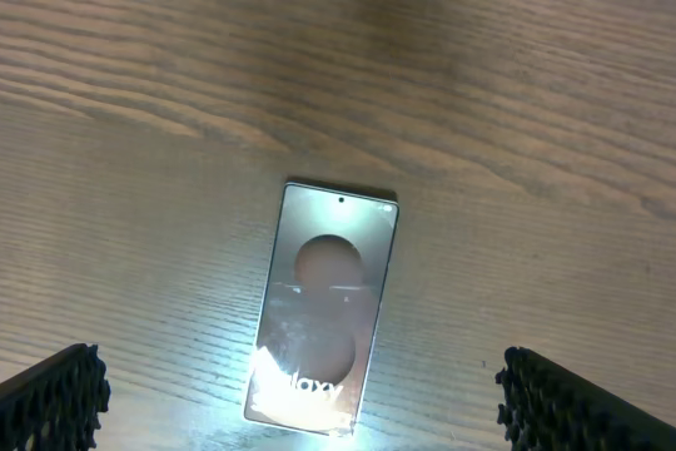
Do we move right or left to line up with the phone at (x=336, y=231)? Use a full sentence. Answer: With the gripper as reference, the phone at (x=336, y=231) sits to the right.
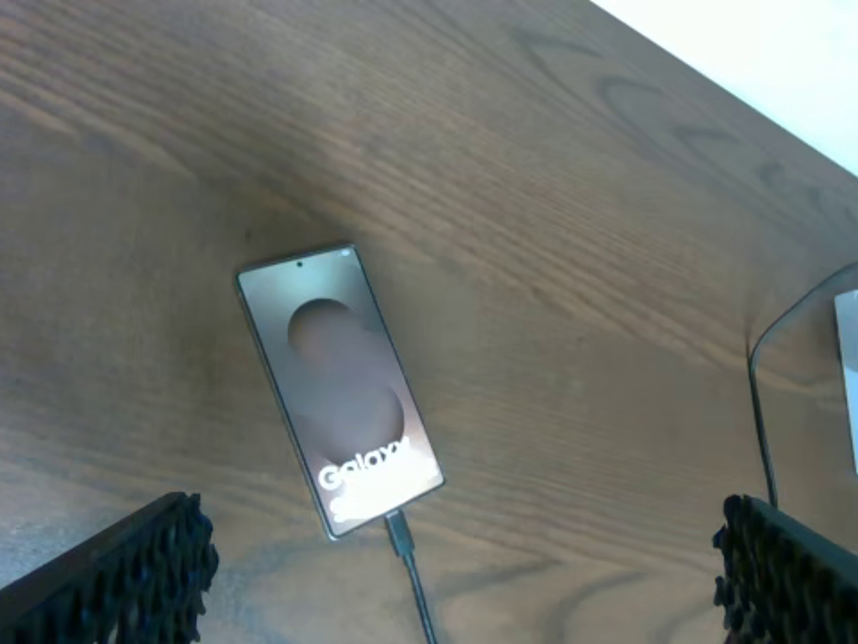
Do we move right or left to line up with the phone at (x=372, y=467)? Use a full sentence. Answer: With the gripper as reference, the phone at (x=372, y=467) sits to the left.
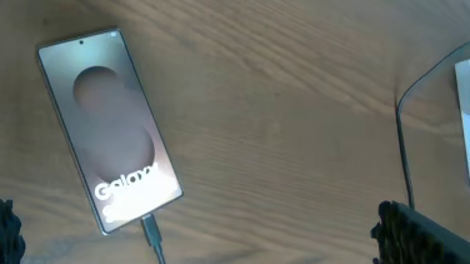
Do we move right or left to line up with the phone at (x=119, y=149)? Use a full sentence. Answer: With the gripper as reference, the phone at (x=119, y=149) sits to the left.
